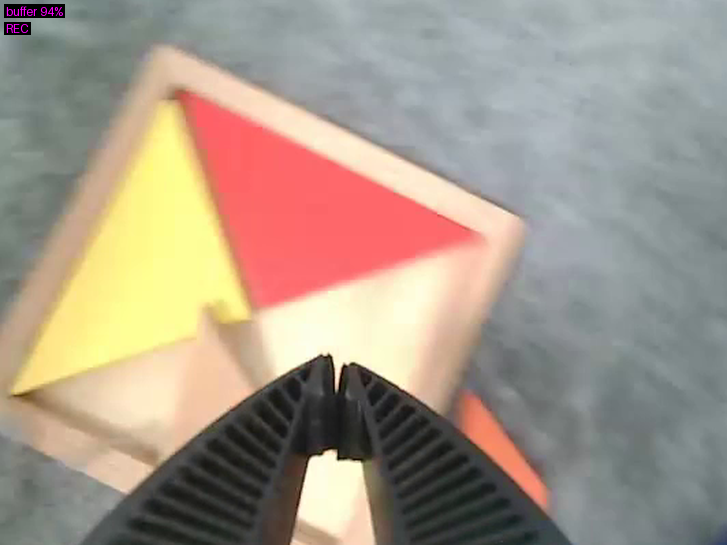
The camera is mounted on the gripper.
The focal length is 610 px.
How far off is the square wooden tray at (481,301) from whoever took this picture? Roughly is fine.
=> 18 cm.
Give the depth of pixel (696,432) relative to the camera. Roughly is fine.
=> 19 cm.
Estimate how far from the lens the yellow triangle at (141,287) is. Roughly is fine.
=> 18 cm.
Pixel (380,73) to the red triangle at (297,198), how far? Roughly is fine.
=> 5 cm.
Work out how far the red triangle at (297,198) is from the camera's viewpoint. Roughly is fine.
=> 18 cm.
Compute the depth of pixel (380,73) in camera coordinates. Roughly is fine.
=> 20 cm.
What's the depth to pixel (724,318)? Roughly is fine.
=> 19 cm.
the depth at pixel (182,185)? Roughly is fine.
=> 18 cm.
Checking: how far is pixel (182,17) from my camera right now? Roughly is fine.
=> 20 cm.
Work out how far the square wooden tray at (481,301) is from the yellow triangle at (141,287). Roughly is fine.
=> 10 cm.
